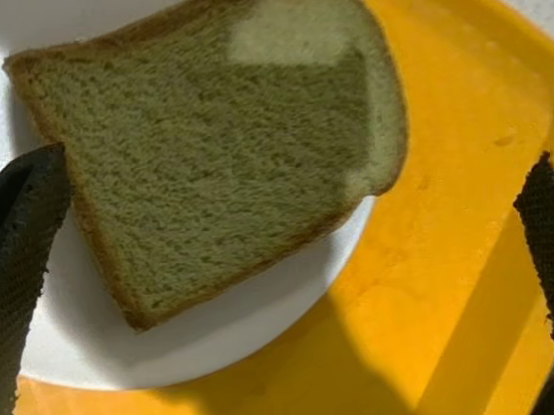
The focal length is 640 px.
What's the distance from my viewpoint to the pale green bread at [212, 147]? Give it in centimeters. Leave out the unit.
20.9
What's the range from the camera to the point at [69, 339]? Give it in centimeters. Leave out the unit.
22.0
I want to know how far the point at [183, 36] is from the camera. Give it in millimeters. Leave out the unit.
203
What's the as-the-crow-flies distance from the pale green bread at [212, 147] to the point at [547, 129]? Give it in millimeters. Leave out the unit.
177
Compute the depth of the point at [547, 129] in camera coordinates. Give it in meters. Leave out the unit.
0.306
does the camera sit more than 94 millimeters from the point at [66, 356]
yes
